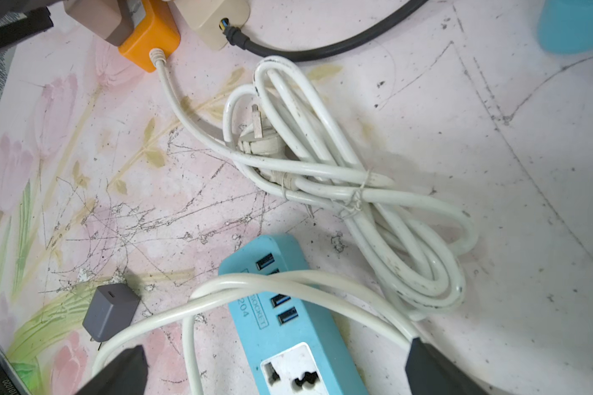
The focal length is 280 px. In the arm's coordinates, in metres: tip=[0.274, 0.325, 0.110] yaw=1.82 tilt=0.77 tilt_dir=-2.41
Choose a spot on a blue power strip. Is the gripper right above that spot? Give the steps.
Blue power strip: pixel (297, 384)
Going straight down, the gripper lands at: (329, 319)
Offset right in the picture ≈ -0.018 m
Offset up in the picture ≈ -0.033 m
Picture right, in the arm's axes = (cos(yaw), sin(yaw)) = (cos(1.82), sin(1.82)) = (-0.247, 0.969)
Picture up, in the arm's axes = (-sin(yaw), cos(yaw)) = (-0.969, -0.247)
Move = offset right × picture right + offset up × picture up = -0.018 × (-0.247, 0.969) + (-0.033) × (-0.969, -0.247) = (0.036, -0.009) m
Goal = tip + move = (0.274, 0.325) + (0.036, -0.009) = (0.310, 0.316) m
Length of the move = √(0.036² + (-0.009)²) = 0.037 m
Lined up (within 0.02 m)? 0.037 ≥ 0.02, so no
